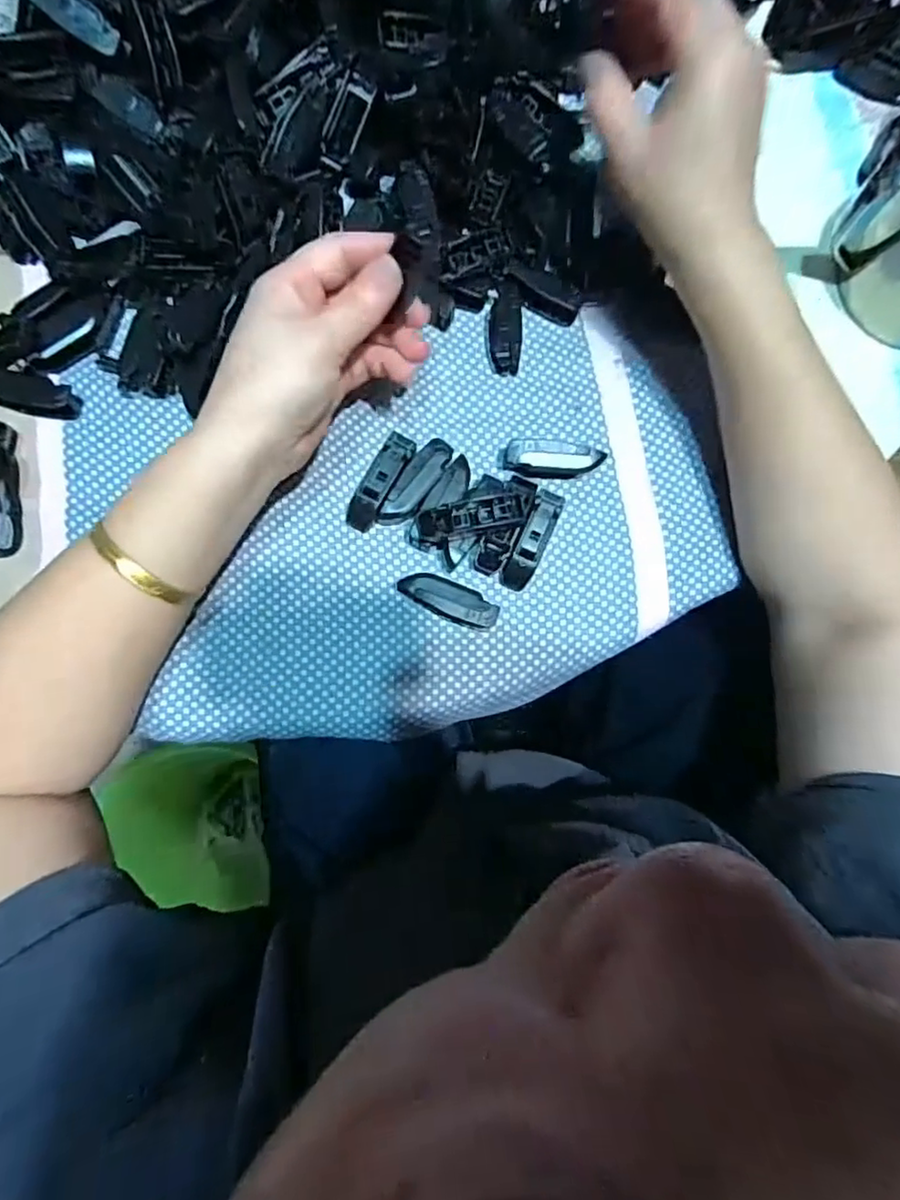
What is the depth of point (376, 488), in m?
0.330
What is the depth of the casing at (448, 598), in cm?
33.0
